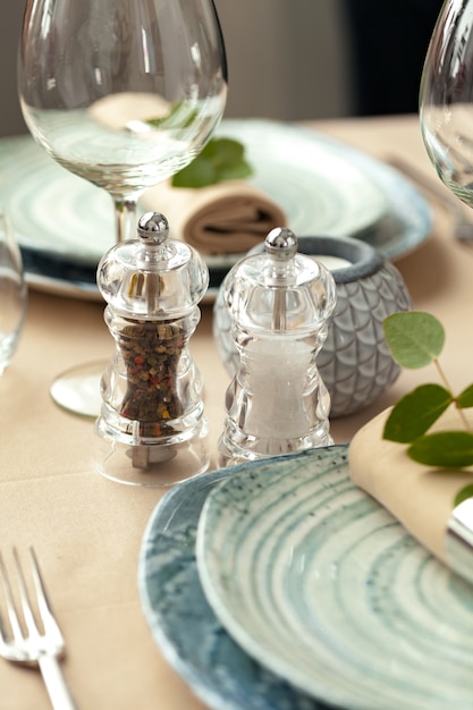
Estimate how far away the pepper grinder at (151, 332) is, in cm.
83.5
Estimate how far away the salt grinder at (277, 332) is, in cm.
82.0
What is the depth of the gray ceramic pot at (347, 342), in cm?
87.9
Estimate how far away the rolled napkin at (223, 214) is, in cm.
105.8
